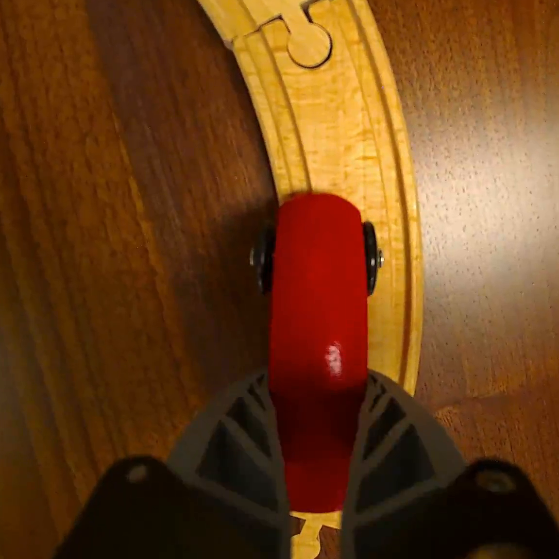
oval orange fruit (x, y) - Not found.
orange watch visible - NO.
